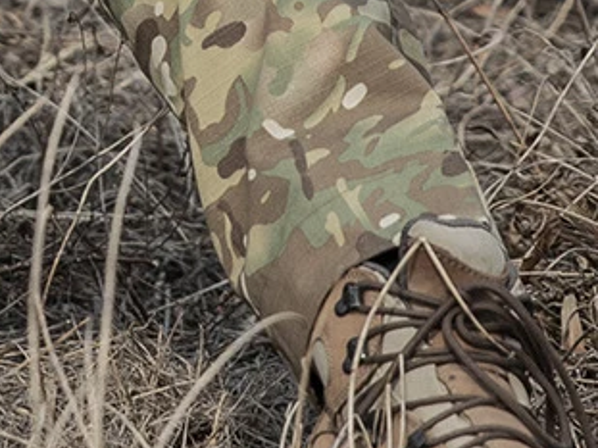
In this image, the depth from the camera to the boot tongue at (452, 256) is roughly 1.8 m.
